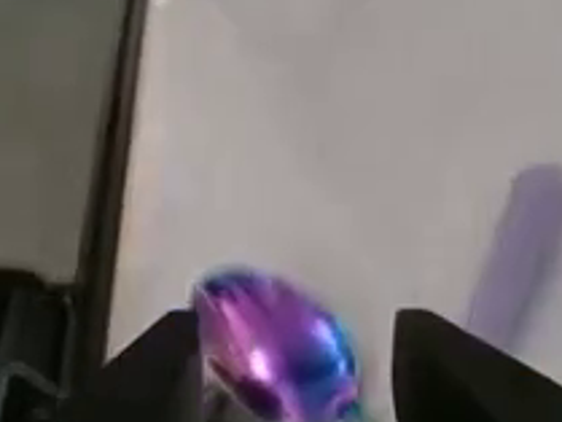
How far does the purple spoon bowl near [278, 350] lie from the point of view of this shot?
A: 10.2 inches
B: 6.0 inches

A

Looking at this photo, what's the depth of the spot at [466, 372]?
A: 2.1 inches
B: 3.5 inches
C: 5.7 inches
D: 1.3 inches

B

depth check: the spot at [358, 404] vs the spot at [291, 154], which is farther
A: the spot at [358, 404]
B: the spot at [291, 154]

B

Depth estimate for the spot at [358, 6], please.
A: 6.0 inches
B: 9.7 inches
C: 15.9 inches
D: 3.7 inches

C

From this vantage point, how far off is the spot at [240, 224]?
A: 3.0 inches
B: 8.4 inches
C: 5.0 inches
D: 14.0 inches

D

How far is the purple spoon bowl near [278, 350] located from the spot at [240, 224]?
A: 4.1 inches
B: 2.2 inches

A

